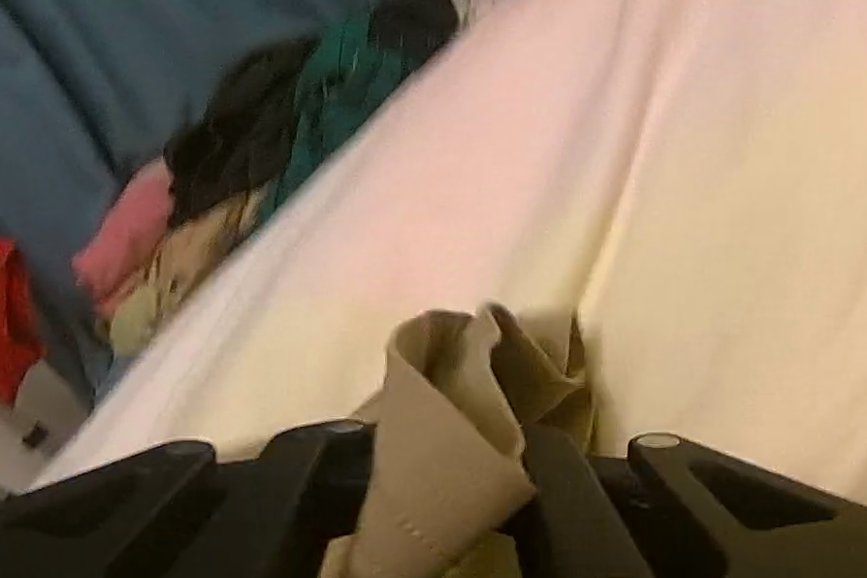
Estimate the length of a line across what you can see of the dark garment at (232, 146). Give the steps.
Real size ~ 33.6 cm
Endpoints: (170, 220), (308, 57)
Size in the image = sqrt((308 - 170)**2 + (220 - 57)**2) = 214 px
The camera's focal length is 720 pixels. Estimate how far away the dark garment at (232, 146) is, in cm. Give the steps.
Depth = focal length * real size / size in the image = 720 * 33.6 / 214 = 113.0 cm
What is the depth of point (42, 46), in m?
1.178
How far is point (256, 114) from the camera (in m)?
1.064
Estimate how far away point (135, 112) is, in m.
1.243
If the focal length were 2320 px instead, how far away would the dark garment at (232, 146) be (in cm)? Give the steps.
Depth = focal length * real size / size in the image = 2320 * 33.6 / 214 = 364.3 cm
